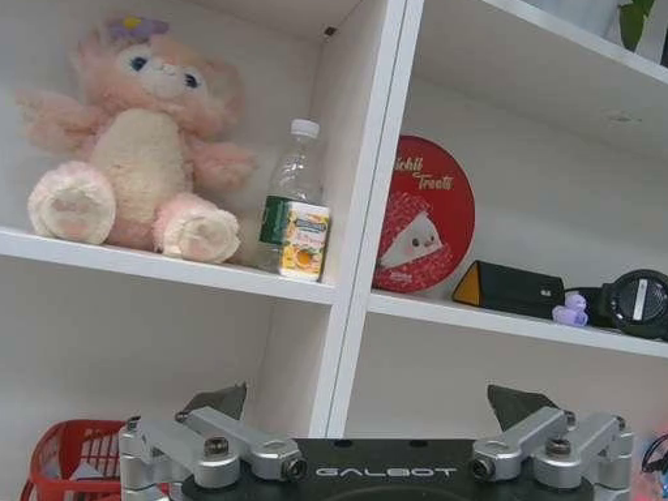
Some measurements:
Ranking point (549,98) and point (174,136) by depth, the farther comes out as point (549,98).
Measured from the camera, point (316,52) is 738 mm away.
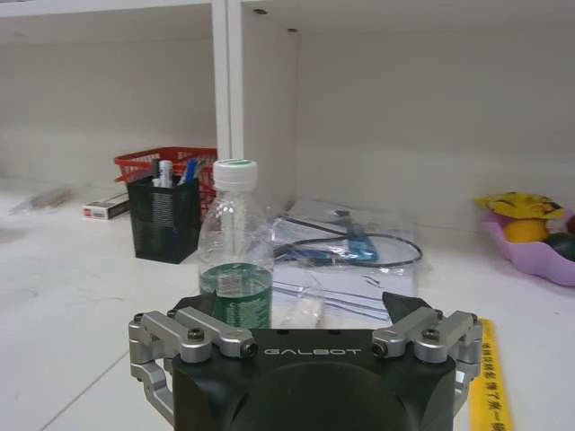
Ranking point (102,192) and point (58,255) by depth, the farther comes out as point (102,192).
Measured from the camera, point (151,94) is 745 mm away.
